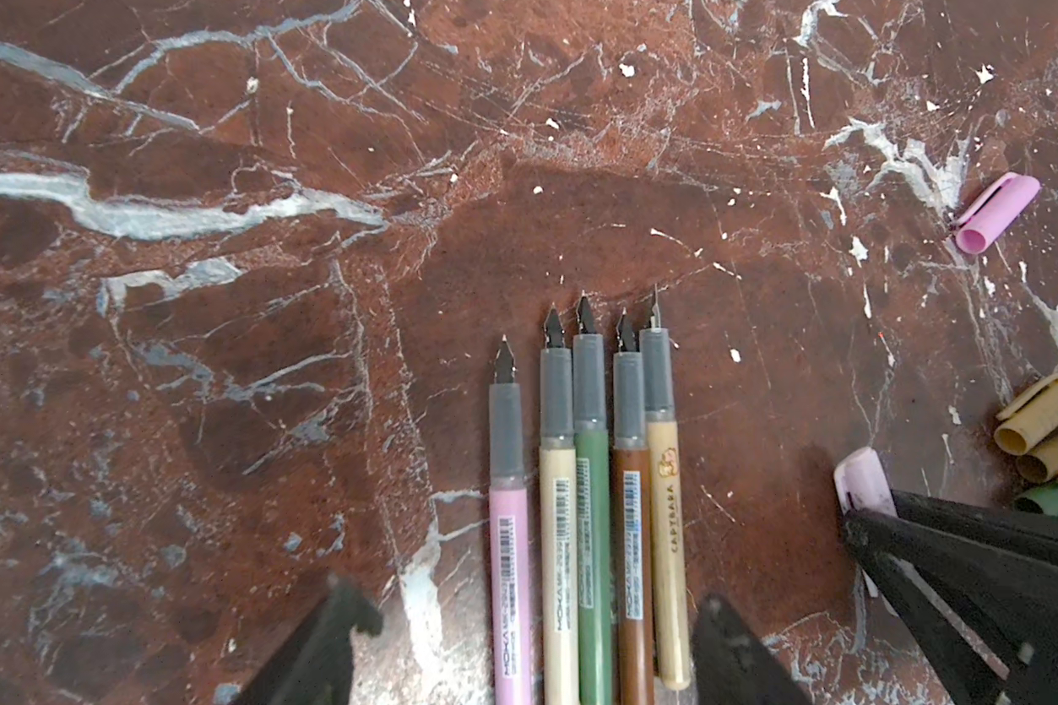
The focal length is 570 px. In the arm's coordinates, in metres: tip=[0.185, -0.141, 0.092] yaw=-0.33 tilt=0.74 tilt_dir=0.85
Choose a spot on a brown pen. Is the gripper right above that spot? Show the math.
Brown pen: pixel (629, 482)
Spot straight below the gripper: (423, 543)
Offset right in the image ≈ 0.065 m
Offset up in the image ≈ 0.016 m
Image right, in the arm's axes = (cos(yaw), sin(yaw)) = (cos(-0.33), sin(-0.33)) = (0.946, -0.324)
Image up, in the arm's axes = (-sin(yaw), cos(yaw)) = (0.324, 0.946)
Move = offset right * image right + offset up * image up = 0.065 * (0.946, -0.324) + 0.016 * (0.324, 0.946) = (0.067, -0.006) m
Target = tip + move = (0.185, -0.141) + (0.067, -0.006) = (0.252, -0.147) m
Length of the move = sqrt(0.067^2 + (-0.006)^2) = 0.067 m
Lined up (within 0.02 m)? 0.067 >= 0.02, so no
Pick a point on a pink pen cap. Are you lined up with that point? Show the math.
Pink pen cap: pixel (1006, 197)
Spot straight below the gripper: (423, 543)
Offset right in the image ≈ 0.276 m
Offset up in the image ≈ 0.135 m
Image right, in the arm's axes = (cos(yaw), sin(yaw)) = (cos(-0.33), sin(-0.33)) = (0.946, -0.324)
Image up, in the arm's axes = (-sin(yaw), cos(yaw)) = (0.324, 0.946)
Move = offset right * image right + offset up * image up = 0.276 * (0.946, -0.324) + 0.135 * (0.324, 0.946) = (0.305, 0.038) m
Target = tip + move = (0.185, -0.141) + (0.305, 0.038) = (0.490, -0.103) m
Length of the move = sqrt(0.305^2 + 0.038^2) = 0.307 m
Lined up (within 0.02 m)? 0.307 >= 0.02, so no
